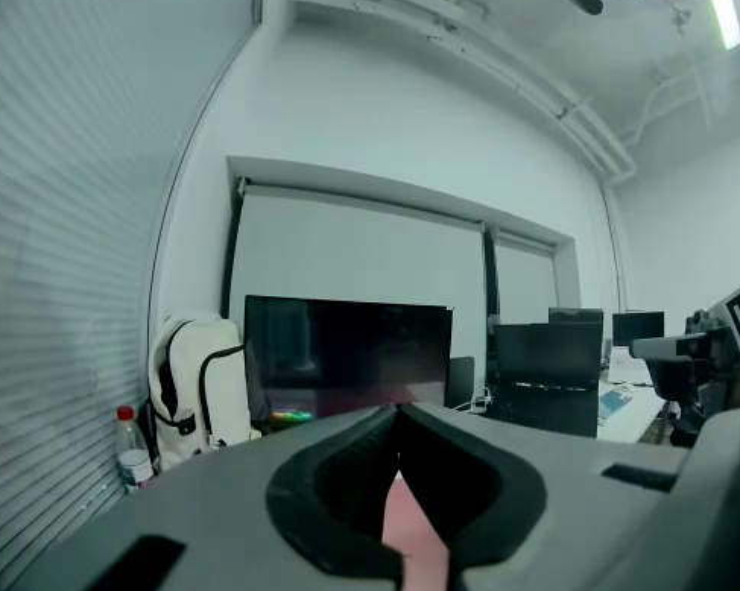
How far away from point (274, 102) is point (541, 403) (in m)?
1.632

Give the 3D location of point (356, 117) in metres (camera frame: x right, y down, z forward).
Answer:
(-0.081, -0.850, 0.941)

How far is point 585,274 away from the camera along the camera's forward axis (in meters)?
1.367

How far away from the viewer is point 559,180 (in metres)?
1.419

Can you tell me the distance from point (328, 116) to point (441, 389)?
1241 millimetres

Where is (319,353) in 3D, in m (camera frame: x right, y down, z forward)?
(-0.139, 0.159, 0.620)

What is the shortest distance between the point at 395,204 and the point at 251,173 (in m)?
0.693

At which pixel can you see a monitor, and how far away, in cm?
(345,354), 63.6 cm

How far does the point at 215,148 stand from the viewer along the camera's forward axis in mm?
648

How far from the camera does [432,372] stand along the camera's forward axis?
700 mm

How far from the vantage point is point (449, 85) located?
1.171m

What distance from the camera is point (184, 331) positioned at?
42.0 cm

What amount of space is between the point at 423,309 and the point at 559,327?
1.476 feet

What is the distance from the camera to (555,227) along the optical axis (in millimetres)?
1292

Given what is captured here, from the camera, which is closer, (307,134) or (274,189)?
(307,134)

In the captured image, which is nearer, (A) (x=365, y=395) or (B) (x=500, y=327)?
(A) (x=365, y=395)

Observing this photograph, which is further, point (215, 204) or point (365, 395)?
point (215, 204)

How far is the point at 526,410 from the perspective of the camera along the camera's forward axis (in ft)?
2.034
